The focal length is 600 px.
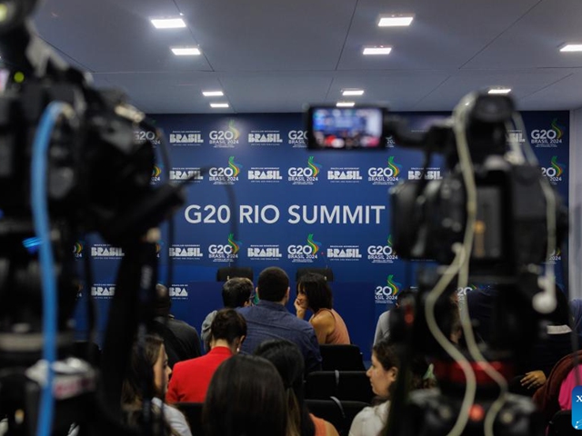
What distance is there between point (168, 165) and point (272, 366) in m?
0.96

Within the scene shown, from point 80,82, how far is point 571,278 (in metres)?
7.94

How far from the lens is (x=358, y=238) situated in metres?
8.04

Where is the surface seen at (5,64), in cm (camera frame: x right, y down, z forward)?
(-50, -27, 103)

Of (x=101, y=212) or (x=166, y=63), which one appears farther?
(x=166, y=63)

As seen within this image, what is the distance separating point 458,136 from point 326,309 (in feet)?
10.1

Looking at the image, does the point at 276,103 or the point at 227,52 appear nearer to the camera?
the point at 227,52

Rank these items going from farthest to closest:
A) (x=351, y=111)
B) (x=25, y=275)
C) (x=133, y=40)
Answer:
(x=133, y=40), (x=351, y=111), (x=25, y=275)

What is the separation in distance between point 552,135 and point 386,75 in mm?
3144

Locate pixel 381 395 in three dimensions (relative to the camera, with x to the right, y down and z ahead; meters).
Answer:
(0.37, 0.74, 2.49)

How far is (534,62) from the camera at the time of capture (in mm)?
5626

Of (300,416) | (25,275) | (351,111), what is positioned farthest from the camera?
(300,416)

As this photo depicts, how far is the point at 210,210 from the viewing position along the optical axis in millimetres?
8110

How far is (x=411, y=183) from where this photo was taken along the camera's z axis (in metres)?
1.17

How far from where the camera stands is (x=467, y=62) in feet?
18.5

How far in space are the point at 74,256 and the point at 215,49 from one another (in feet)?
14.3

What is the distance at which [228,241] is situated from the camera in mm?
8003

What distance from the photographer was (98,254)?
8146 mm

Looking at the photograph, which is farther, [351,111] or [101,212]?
[351,111]

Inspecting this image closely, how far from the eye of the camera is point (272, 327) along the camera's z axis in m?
3.33

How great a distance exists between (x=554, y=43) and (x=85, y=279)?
4943 millimetres

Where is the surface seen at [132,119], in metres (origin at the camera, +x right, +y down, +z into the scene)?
(-0.28, -0.17, 1.03)

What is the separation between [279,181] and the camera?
26.8 ft
